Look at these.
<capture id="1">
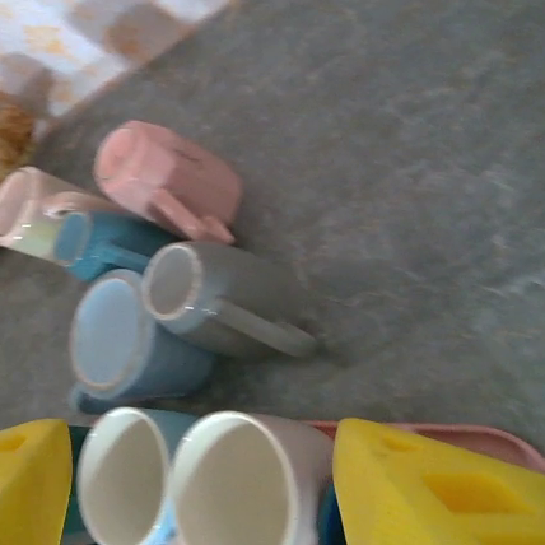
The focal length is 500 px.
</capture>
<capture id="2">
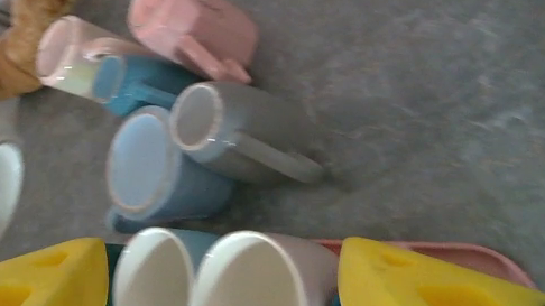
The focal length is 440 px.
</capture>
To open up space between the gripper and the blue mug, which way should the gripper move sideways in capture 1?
Right.
